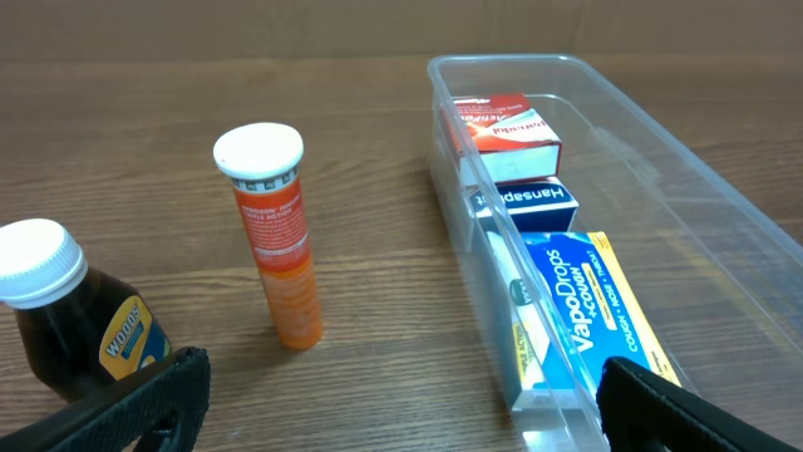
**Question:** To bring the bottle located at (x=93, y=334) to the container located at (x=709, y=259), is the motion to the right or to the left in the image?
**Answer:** right

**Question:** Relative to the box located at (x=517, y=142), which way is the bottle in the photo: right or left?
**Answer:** left

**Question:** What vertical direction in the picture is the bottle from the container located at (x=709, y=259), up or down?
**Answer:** down

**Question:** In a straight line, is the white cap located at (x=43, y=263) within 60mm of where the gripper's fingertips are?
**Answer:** Nope

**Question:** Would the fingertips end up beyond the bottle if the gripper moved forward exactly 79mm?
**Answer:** Yep

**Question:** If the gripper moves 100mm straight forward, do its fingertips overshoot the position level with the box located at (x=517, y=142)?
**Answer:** Nope

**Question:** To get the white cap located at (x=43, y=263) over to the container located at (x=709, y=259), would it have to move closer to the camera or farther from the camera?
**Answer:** farther

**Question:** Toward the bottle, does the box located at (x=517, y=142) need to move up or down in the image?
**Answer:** down

